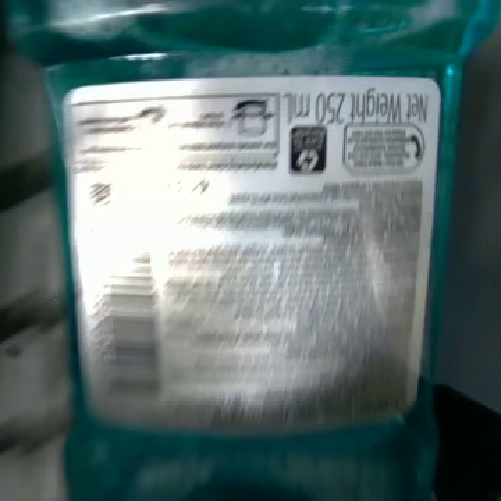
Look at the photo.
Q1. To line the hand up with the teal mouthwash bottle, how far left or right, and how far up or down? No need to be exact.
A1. It needs 9 millimetres to the right and 61 millimetres up.

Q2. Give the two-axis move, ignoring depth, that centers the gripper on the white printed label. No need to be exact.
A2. Translate 9 millimetres to the right and 52 millimetres up.

